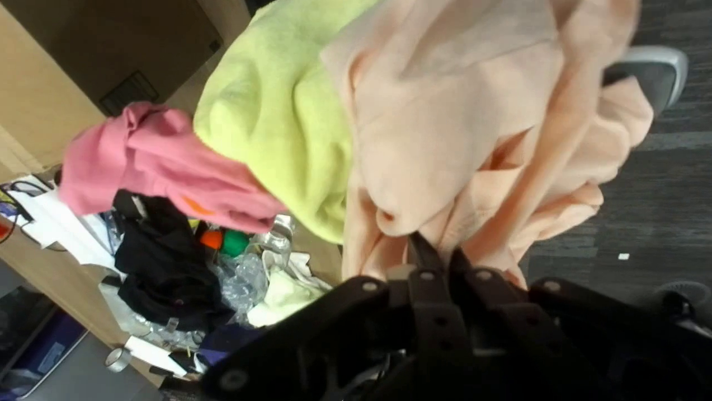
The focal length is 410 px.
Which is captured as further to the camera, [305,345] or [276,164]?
[276,164]

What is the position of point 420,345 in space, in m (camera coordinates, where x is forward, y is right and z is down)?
(0.089, 0.014, 0.031)

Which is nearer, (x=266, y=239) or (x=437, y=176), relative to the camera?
(x=437, y=176)

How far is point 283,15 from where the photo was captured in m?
0.311

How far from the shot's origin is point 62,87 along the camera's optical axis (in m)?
0.437

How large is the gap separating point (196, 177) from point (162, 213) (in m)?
0.670

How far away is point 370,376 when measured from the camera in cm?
11.8

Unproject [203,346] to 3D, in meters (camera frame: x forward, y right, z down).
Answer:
(1.235, -0.459, 0.439)

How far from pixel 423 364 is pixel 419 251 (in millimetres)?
69

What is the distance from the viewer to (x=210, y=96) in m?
0.307

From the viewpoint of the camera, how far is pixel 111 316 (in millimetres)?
1585

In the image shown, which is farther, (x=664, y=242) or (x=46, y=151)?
(x=664, y=242)

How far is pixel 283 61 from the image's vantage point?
0.285 metres

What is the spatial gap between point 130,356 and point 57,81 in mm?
1741

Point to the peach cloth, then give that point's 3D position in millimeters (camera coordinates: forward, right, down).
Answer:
(446, 121), at (141, 31, -27)

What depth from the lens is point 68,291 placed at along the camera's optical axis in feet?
4.879

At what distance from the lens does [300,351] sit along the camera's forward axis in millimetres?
93

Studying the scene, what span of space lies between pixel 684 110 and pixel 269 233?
56.67 inches
